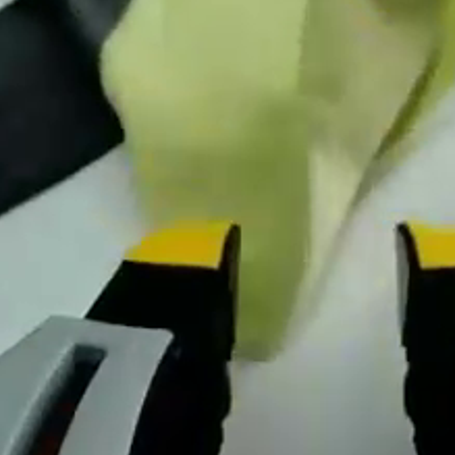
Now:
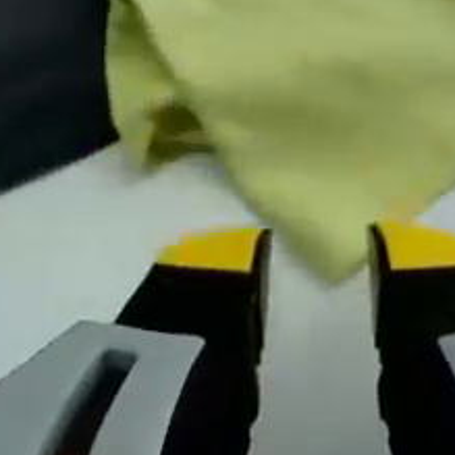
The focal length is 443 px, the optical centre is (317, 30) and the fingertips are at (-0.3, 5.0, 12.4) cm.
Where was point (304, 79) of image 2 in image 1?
[253, 106]
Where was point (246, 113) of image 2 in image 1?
[205, 145]
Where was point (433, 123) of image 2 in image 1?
[376, 127]
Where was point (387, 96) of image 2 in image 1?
[330, 110]
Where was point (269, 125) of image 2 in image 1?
[226, 154]
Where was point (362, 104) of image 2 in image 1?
[309, 121]
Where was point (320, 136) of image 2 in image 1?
[274, 154]
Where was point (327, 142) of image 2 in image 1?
[280, 159]
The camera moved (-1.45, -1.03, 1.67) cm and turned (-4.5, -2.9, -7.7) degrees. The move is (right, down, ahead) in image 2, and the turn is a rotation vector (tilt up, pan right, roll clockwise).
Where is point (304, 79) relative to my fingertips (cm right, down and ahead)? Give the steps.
Same point in image 1: (253, 106)
Lens distortion: small
Without the rotation = (253, 106) rotated by (4.5, 2.9, 7.7) degrees = (269, 63)
Parallax in x = 269 - 304 = -35 px
Pixels from centre = 269 - 317 = -48 px
Depth = (focal length * move right - pixels from centre * move ahead) / parallax = (443 * (-1.45) - (-48) * 1.67) / (-35) = (-642.35 - (-80.16)) / (-35) = -562.19 / (-35) = 16.1 cm
Right of the camera = (x - centre x) * depth / focal length = (304 - 317) * 16.1 / 443 = -0.5 cm
Down from the camera = (y - centre y) * depth / focal length = (79 - 30) * 16.1 / 443 = 1.8 cm
From the fingertips = (right, down, depth) - fingertips = (-0.5, 1.8, 16.1) - (-0.3, 5.0, 12.4) = (-0.2, -3.2, 3.7) cm
Would closing now pinch that exact spot? no
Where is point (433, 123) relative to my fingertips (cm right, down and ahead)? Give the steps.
Same point in image 1: (376, 127)
Lens distortion: too large to triangulate
Depth ~ 18.1 cm
Right of the camera ~ 4.9 cm
Down from the camera ~ 4.0 cm
From the fingertips = (right, down, depth) - fingertips = (4.9, 4.0, 18.1) - (-0.3, 5.0, 12.4) = (5.2, -1.0, 5.7) cm
Would closing now pinch that exact spot? no
